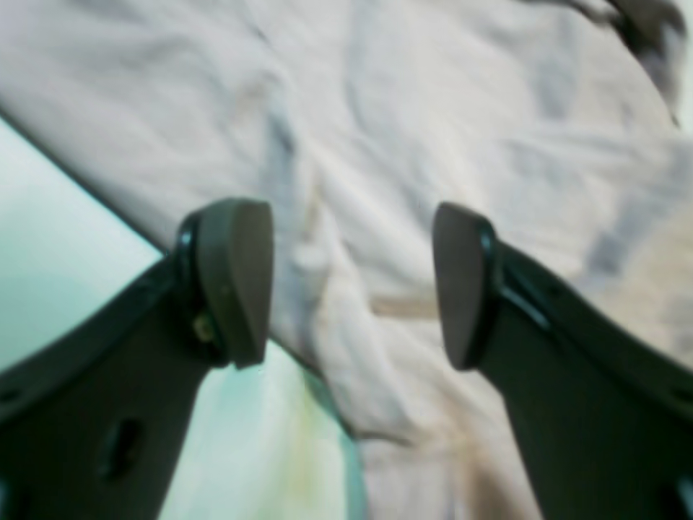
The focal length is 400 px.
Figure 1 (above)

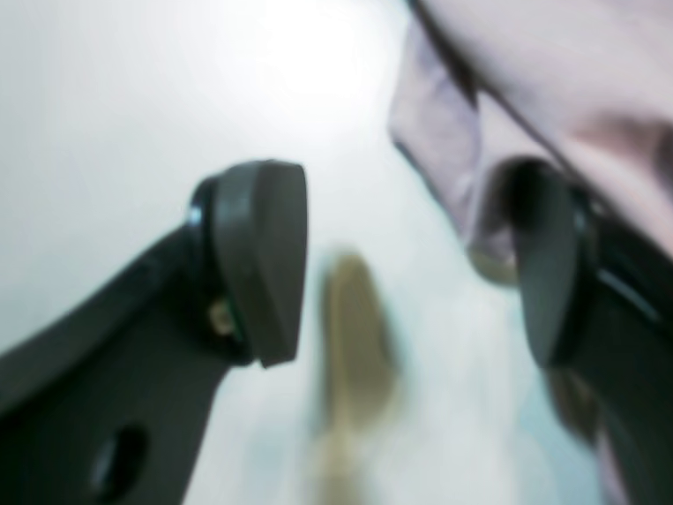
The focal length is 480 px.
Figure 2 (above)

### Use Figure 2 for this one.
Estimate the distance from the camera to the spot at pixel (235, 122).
About 13.7 centimetres

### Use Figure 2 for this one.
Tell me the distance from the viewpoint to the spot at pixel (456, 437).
About 12.1 centimetres

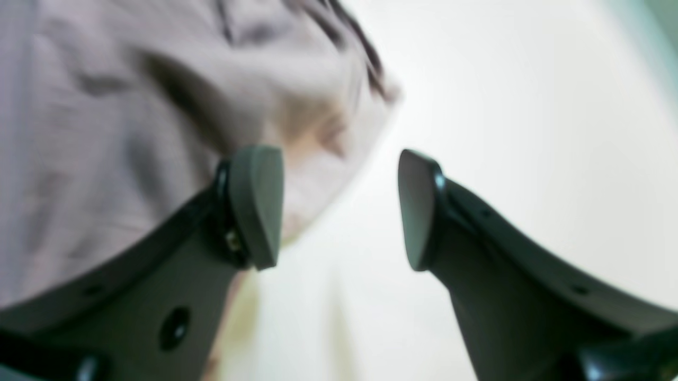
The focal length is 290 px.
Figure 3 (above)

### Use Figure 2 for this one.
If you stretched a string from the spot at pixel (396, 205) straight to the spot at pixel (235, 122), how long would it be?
About 5.0 centimetres

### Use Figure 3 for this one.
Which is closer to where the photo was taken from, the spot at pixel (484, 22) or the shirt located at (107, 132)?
The shirt located at (107, 132)

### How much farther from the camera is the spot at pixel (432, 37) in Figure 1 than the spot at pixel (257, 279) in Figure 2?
13.6 centimetres

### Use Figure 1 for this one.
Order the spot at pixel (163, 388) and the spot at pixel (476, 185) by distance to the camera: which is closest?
The spot at pixel (163, 388)

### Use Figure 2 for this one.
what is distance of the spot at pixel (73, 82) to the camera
About 14.6 centimetres

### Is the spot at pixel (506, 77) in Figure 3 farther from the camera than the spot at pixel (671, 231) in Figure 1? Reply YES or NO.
YES

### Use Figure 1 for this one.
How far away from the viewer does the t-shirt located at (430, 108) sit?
About 20.5 centimetres

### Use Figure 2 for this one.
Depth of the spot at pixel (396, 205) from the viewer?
About 12.7 centimetres

